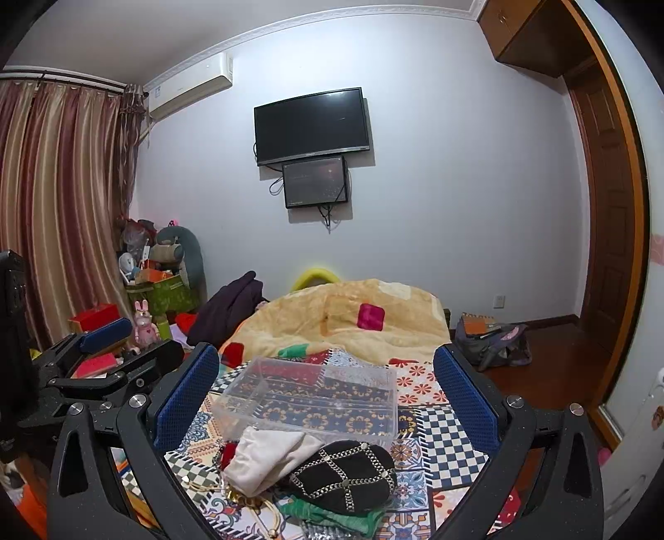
From the lens, pixel (336, 416) is about 0.39 metres away.
The z-distance from the camera to pixel (415, 409) is 0.39 metres.
The distance from the camera to pixel (425, 107) is 1.29 metres.
